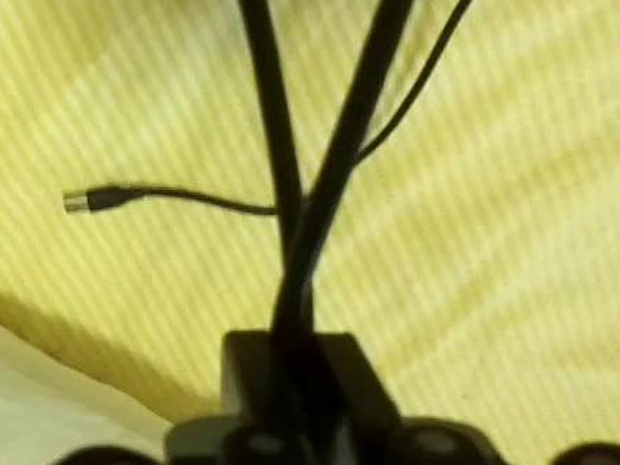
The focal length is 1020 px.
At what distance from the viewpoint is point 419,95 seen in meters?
0.539

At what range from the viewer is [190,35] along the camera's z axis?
0.497 metres

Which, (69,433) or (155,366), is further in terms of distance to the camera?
(155,366)

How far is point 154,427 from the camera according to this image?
50.6 cm

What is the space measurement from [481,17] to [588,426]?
10.31 inches

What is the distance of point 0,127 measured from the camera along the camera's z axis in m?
0.497

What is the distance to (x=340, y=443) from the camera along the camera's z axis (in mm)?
148

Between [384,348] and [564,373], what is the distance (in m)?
0.109

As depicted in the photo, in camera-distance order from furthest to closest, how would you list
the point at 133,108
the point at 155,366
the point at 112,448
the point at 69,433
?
the point at 155,366 → the point at 133,108 → the point at 69,433 → the point at 112,448

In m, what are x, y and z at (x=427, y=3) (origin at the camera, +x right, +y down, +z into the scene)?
(0.054, -0.110, 0.520)

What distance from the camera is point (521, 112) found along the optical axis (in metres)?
0.554

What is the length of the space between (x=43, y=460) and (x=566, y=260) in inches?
12.07

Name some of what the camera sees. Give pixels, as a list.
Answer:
- thin black cable (400, 6)

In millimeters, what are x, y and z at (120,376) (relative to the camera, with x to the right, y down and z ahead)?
(-105, 80, 559)

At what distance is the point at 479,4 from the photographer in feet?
1.725

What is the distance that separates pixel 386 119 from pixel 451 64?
4.1 centimetres

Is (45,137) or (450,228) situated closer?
(45,137)

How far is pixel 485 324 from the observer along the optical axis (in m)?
0.601
